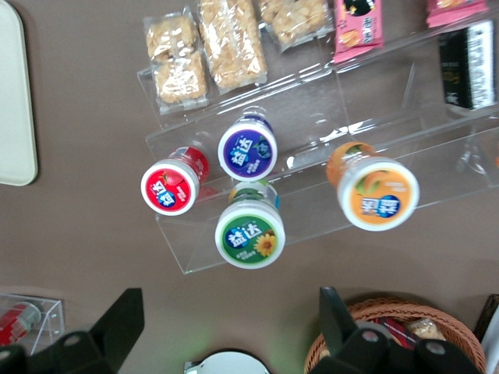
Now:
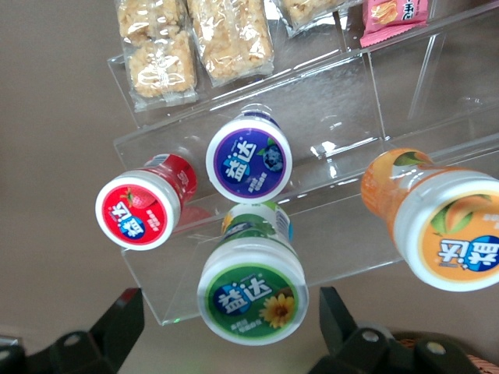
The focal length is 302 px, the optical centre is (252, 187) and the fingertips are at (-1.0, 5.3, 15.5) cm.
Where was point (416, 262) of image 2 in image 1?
[348, 212]
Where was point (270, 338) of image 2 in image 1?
[261, 263]
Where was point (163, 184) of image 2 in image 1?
[187, 168]
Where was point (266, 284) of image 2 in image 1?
[258, 227]
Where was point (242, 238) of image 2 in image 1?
[242, 201]
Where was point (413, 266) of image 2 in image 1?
[347, 214]
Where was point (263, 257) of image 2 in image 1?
[256, 210]
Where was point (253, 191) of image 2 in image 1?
[250, 172]
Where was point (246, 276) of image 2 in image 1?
[245, 222]
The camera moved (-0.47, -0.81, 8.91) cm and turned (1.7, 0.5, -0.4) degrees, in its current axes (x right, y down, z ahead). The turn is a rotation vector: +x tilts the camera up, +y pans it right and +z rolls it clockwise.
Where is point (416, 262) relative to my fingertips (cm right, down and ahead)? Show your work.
Match in image 1: (348, 212)
Lens distortion: small
Without the rotation = (348, 212) rotated by (-1.7, -0.5, 0.4) degrees = (345, 222)
Shift in x = 345 - 416 = -71 px
Pixels from centre = 345 - 252 = 93 px
Depth = (focal length × move right - pixels from centre × move ahead) / shift = (302 × (-0.47) - 93 × 8.91) / (-71) = (-141.94 - 828.63) / (-71) = -970.57 / (-71) = 13.7 cm
Right of the camera = (x - centre x) × depth / focal length = (416 - 252) × 13.7 / 302 = 7.4 cm
Down from the camera = (y - centre y) × depth / focal length = (262 - 187) × 13.7 / 302 = 3.4 cm
Offset = (right, down, depth) - fingertips = (7.4, 3.4, 13.7) - (-1.0, 5.3, 15.5) = (8.4, -1.9, -1.8) cm
Is that point where the fingertips would close? no
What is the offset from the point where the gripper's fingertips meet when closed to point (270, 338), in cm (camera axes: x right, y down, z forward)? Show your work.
Match in image 1: (261, 263)
Lens distortion: small
Without the rotation = (261, 263) rotated by (-1.7, -0.5, 0.4) degrees = (258, 273)
Shift in y = 273 - 338 = -65 px
Pixels from centre = 273 - 187 = 86 px
Depth = (focal length × move down - pixels from centre × move ahead) / shift = (302 × (-0.81) - 86 × 8.91) / (-65) = (-244.62 - 766.26) / (-65) = -1010.88 / (-65) = 15.6 cm
Right of the camera = (x - centre x) × depth / focal length = (270 - 252) × 15.6 / 302 = 0.9 cm
Down from the camera = (y - centre y) × depth / focal length = (338 - 187) × 15.6 / 302 = 7.8 cm
Offset = (right, down, depth) - fingertips = (0.9, 7.8, 15.6) - (-1.0, 5.3, 15.5) = (1.9, 2.5, 0.1) cm
Is that point where the fingertips would close? no
